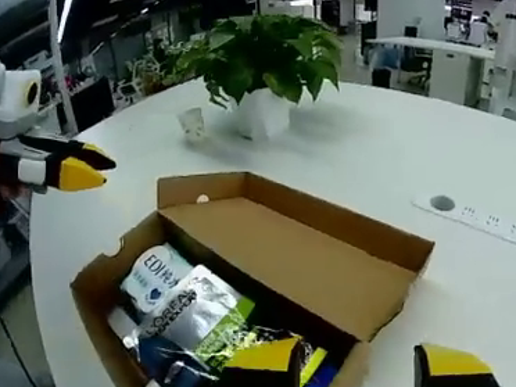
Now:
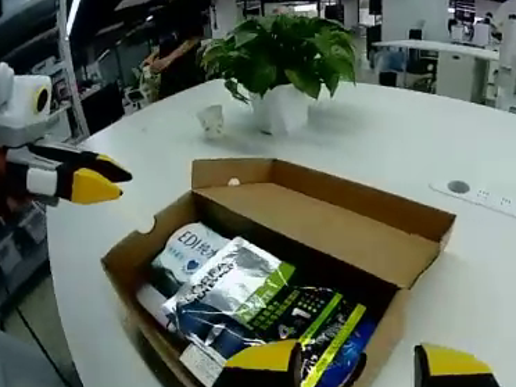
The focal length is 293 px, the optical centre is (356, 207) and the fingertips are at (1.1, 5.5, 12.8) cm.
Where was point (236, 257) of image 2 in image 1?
[197, 288]
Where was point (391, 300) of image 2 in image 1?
[352, 348]
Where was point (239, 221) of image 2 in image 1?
[201, 248]
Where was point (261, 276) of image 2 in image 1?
[221, 311]
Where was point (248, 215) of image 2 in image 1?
[209, 245]
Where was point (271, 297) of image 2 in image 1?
[229, 335]
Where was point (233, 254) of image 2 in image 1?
[195, 285]
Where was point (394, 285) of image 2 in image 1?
[353, 336]
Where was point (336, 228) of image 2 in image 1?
[306, 254]
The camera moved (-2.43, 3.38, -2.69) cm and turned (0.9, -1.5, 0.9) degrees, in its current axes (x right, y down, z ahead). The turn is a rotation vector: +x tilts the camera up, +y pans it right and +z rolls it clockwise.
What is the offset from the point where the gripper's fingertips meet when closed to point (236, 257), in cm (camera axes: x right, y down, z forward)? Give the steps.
Same point in image 1: (197, 288)
Lens distortion: too large to triangulate
Depth by eye ~ 27.1 cm
Right of the camera ~ -11.9 cm
Down from the camera ~ 4.9 cm
From the fingertips = (right, down, depth) - fingertips = (-11.9, 4.9, 27.1) - (1.1, 5.5, 12.8) = (-13.0, -0.6, 14.3) cm
Between the fingers? no
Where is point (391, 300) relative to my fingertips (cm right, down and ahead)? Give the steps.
Same point in image 1: (352, 348)
Lens distortion: too large to triangulate
Depth by eye ~ 22.0 cm
Right of the camera ~ 2.8 cm
Down from the camera ~ 7.2 cm
From the fingertips = (right, down, depth) - fingertips = (2.8, 7.2, 22.0) - (1.1, 5.5, 12.8) = (1.7, 1.7, 9.2) cm
Between the fingers? no
